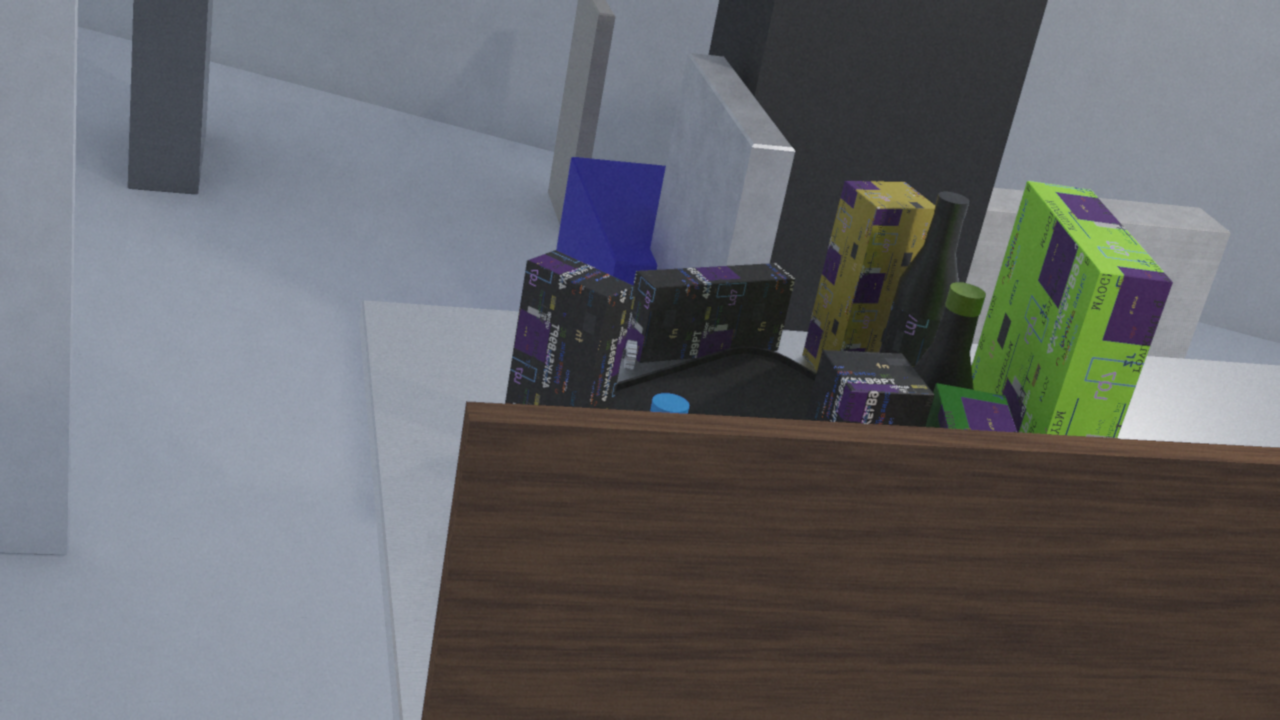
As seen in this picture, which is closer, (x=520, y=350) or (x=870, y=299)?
(x=520, y=350)

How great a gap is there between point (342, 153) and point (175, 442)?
1578 millimetres

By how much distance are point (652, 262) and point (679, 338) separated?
4.553 feet

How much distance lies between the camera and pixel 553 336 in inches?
53.96

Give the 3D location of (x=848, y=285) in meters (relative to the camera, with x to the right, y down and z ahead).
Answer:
(0.209, -0.075, 1.612)

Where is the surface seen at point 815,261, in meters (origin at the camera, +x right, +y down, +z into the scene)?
(0.330, -0.185, 3.019)

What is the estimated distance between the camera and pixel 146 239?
11.973ft

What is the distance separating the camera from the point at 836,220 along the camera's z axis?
163.0 cm

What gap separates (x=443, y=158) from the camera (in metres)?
4.427

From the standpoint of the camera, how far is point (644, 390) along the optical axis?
156.4cm

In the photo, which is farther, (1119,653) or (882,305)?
(882,305)

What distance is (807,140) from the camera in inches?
114.04

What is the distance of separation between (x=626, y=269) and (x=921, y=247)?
1469mm

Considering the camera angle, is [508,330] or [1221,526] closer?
[1221,526]

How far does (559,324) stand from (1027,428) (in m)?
0.403

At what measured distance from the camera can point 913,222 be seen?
62.37 inches

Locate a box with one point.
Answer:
[865, 265]

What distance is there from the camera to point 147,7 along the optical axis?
368.2cm
